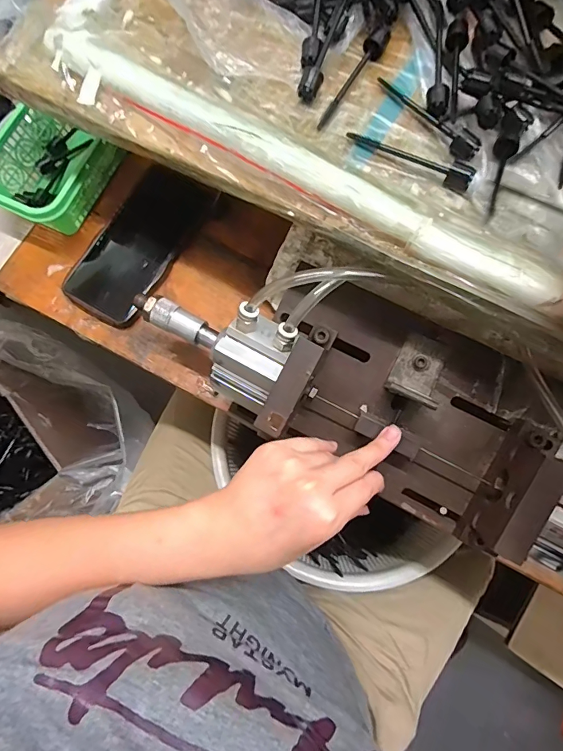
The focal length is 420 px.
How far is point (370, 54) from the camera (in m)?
0.291
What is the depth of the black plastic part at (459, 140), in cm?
28.9
